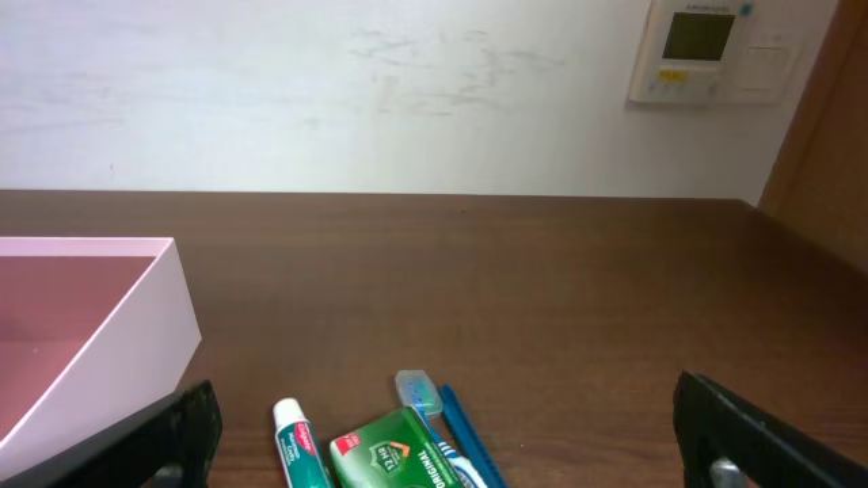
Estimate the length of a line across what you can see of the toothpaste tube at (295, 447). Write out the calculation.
True size ≈ 2.1 cm
Edge pixels: (278, 454), (315, 440)
Size in pixels = √((315 − 278)² + (454 − 440)²) = 40 px
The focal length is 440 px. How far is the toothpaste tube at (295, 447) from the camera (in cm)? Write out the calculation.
Distance = focal length × true size / size in pixels = 440 × 2.1 / 40 = 23.1 cm
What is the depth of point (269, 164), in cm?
59.5
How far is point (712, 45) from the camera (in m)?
0.56
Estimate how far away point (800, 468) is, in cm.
6.2
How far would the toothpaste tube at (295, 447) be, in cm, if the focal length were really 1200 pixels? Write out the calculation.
Distance = focal length × true size / size in pixels = 1200 × 2.1 / 40 = 63.0 cm
